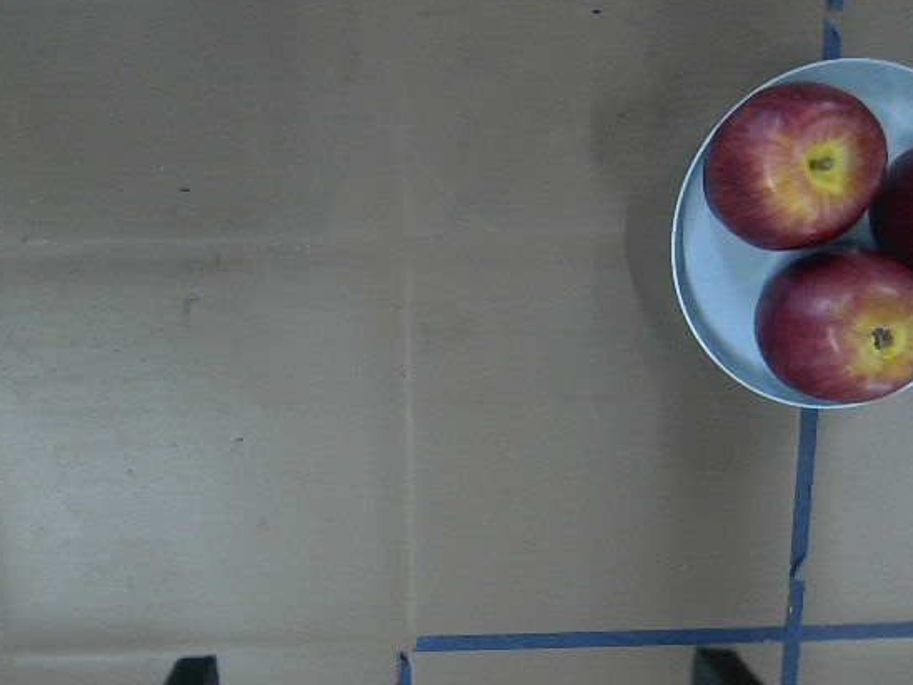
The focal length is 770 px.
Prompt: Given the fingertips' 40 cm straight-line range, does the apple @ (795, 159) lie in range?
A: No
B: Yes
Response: B

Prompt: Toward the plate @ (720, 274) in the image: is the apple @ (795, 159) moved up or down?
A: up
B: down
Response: B

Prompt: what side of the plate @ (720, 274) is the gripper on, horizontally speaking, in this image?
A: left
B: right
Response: A

